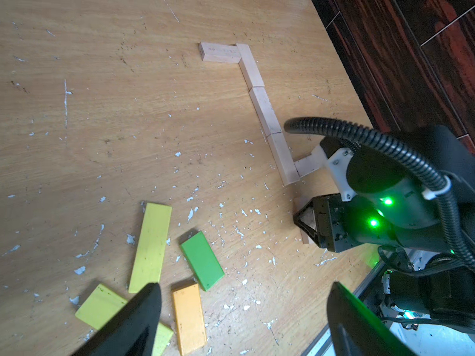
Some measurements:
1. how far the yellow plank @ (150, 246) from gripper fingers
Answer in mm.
164 millimeters.
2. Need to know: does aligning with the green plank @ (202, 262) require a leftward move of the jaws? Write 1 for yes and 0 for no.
1
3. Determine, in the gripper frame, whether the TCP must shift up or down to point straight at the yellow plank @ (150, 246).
Down.
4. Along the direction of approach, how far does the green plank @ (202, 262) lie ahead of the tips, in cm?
11.2 centimeters.
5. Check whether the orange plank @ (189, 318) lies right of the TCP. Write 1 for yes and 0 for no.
0
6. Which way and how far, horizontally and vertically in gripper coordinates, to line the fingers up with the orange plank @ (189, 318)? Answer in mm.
Left by 55 millimeters / down by 141 millimeters.
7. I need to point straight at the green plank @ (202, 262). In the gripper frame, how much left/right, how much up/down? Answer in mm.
Left by 45 millimeters / down by 105 millimeters.
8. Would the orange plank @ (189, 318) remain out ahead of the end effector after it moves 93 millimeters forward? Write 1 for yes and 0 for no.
0
